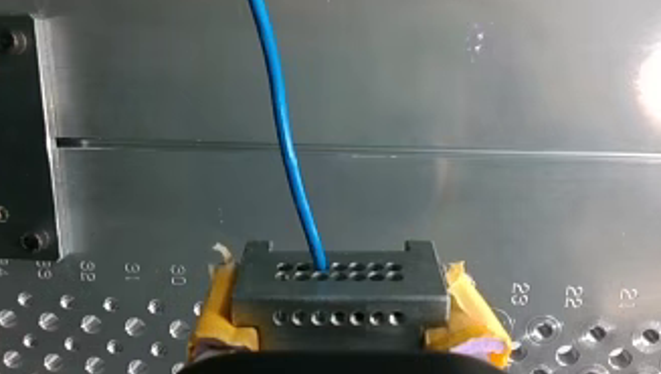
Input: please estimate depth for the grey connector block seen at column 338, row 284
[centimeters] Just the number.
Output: 11.9
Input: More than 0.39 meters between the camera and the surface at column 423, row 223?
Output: no
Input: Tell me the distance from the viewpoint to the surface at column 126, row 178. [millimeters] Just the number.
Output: 249
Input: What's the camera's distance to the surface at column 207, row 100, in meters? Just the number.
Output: 0.237
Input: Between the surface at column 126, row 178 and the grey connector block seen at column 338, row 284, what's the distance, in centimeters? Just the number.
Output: 15.7
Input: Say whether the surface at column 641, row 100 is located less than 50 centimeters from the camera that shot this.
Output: yes
